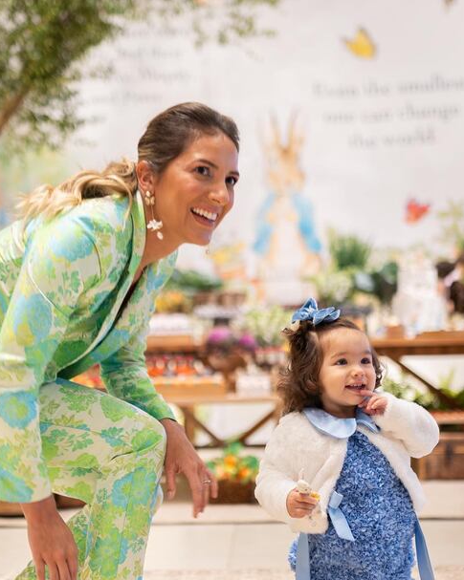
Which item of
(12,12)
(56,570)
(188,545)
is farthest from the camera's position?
(12,12)

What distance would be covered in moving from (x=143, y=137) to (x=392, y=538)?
1.08 m

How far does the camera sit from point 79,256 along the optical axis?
236cm

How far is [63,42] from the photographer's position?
803 cm

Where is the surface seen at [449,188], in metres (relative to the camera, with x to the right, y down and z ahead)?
(1.72, -0.80, 9.07)

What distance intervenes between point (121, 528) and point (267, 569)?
191 cm

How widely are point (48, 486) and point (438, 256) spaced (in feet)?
23.0

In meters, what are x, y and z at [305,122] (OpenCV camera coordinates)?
(0.60, -1.35, 9.26)

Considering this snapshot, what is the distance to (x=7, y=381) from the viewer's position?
2302 millimetres

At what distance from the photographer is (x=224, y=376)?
6669 mm

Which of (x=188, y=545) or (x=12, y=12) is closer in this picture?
(x=188, y=545)

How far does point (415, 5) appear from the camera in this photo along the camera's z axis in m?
9.18

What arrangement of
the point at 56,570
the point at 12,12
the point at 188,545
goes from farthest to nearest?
the point at 12,12 > the point at 188,545 > the point at 56,570

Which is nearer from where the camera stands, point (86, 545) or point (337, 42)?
point (86, 545)

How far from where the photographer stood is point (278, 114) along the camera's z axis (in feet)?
30.4

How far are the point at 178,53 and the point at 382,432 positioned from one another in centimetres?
712

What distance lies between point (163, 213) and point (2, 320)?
17.4 inches

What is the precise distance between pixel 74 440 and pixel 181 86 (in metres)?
7.13

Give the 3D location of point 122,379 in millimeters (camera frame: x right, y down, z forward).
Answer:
(-268, 221, 2778)

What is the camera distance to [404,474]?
2579 millimetres

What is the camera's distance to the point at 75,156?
30.6 feet

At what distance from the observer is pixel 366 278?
8148mm

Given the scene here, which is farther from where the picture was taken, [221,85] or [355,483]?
[221,85]
